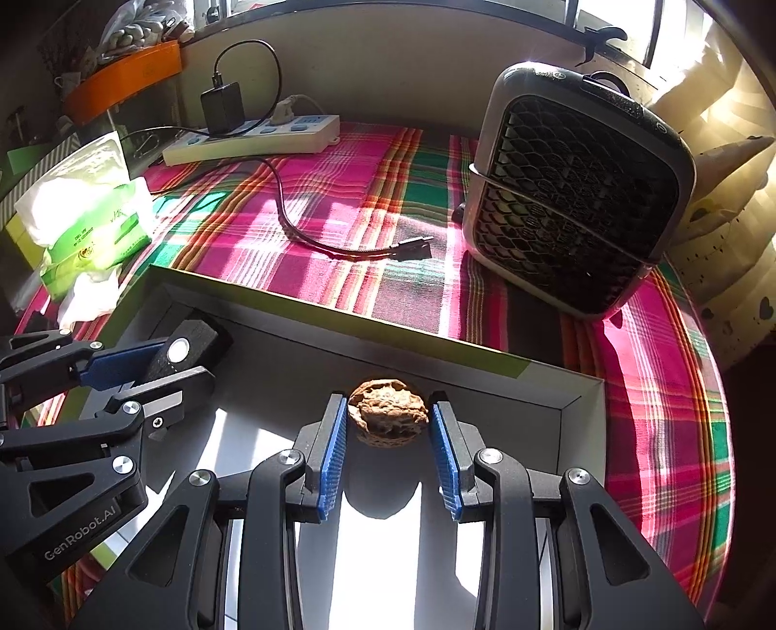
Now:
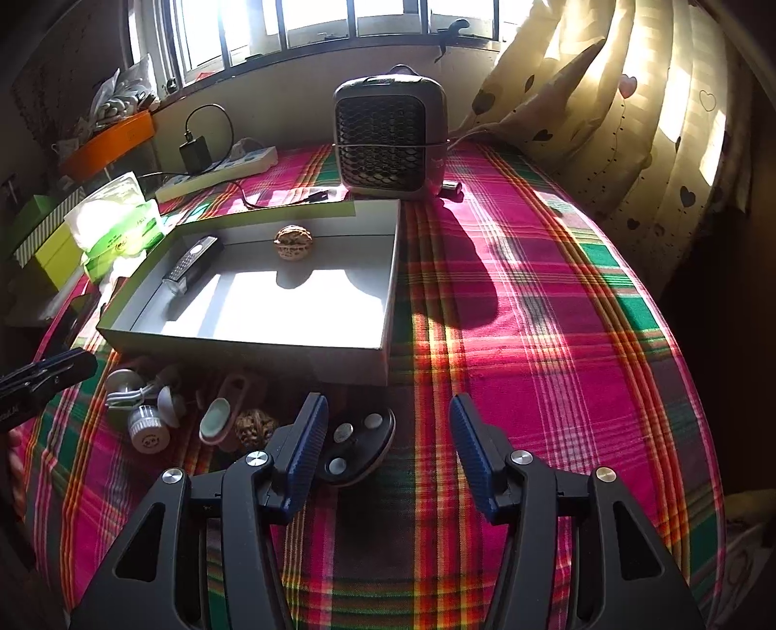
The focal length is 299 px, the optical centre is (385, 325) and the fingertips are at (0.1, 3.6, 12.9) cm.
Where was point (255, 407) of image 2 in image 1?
out of view
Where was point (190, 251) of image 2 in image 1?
[169, 352]
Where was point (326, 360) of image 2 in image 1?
out of view
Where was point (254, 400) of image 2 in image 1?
out of view
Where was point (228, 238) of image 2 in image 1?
[244, 319]
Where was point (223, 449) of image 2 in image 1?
out of view
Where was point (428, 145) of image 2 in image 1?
[650, 261]
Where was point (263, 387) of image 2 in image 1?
out of view
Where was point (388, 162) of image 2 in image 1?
[572, 253]
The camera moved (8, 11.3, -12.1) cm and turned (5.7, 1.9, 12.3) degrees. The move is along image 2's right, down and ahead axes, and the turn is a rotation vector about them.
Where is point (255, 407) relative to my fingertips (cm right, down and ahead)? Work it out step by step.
Same point in image 1: out of view, so can't triangulate
Estimated depth: about 14.1 cm
Right of the camera: about -6.7 cm
Down from the camera: about 4.3 cm
Offset = (right, down, depth) - fingertips = (-6.7, 4.3, 14.1) - (0.1, 3.6, 12.9) = (-6.8, 0.7, 1.2) cm
Between the fingers? no
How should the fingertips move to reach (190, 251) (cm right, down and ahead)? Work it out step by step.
Same point in image 1: (169, 352)
Lens distortion: too large to triangulate
Estimated depth: about 22.9 cm
Right of the camera: about -18.0 cm
Down from the camera: about -6.8 cm
Offset = (right, down, depth) - fingertips = (-18.0, -6.8, 22.9) - (0.1, 3.6, 12.9) = (-18.1, -10.4, 10.0) cm
Between the fingers? no
